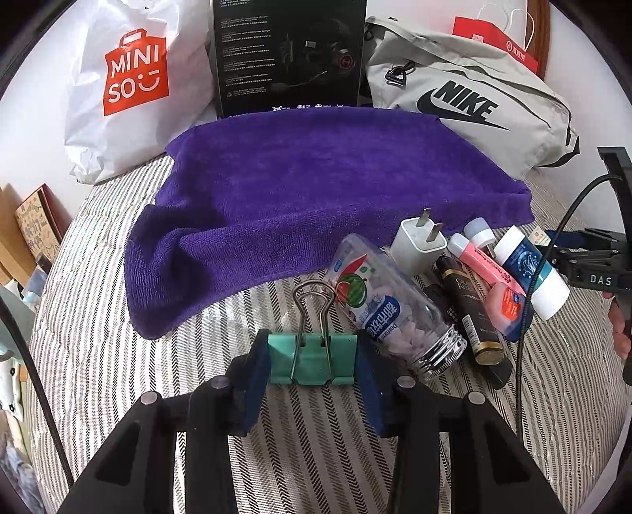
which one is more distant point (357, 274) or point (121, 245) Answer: I'd go with point (121, 245).
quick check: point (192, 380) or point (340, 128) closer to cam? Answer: Point (192, 380), it seems.
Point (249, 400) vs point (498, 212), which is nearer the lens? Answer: That's point (249, 400).
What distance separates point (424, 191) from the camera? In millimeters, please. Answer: Depth: 203 millimeters.
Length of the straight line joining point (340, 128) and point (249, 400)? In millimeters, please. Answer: Approximately 303 millimeters.
